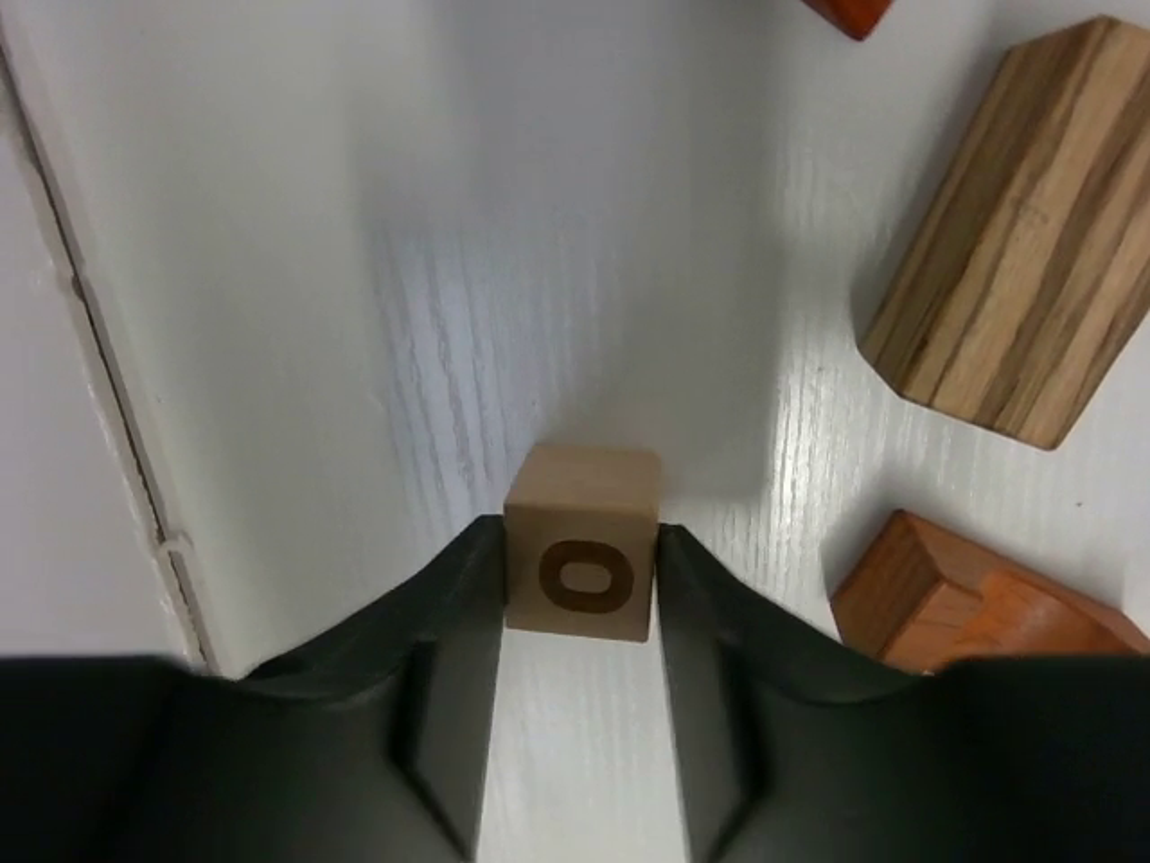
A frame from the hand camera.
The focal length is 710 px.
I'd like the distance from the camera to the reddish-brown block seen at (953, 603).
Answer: Around 5.2 in
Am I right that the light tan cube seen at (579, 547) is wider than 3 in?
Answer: No
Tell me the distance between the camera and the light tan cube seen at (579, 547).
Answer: Around 5.4 in
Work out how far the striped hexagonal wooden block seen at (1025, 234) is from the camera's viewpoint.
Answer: Around 4.2 in
